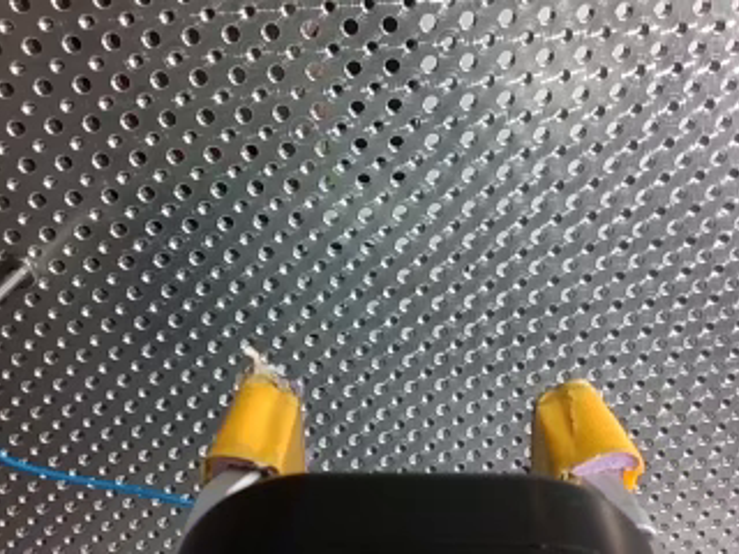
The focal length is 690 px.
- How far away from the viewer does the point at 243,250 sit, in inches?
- 16 inches.
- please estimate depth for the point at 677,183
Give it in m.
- 0.39 metres.
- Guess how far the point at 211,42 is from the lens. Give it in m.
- 0.36 metres.
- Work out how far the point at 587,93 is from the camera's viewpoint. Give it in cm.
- 37 centimetres.
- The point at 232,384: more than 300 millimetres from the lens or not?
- Yes.
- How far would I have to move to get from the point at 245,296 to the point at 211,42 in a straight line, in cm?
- 14 centimetres.
